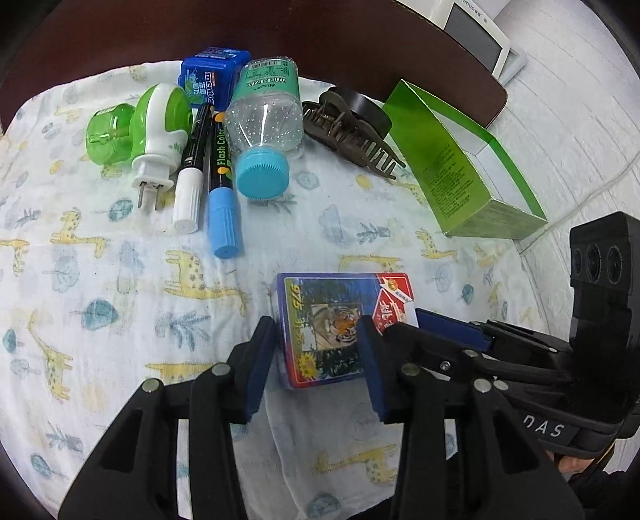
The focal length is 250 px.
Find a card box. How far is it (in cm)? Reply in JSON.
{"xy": [331, 327], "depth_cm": 12.1}
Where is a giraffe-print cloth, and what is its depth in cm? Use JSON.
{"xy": [119, 280], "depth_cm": 10.1}
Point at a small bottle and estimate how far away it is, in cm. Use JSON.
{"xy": [268, 124], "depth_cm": 12.8}
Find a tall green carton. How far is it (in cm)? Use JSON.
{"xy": [464, 168], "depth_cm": 19.3}
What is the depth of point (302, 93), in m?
0.240
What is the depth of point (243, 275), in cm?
13.2
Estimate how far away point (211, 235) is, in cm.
12.5
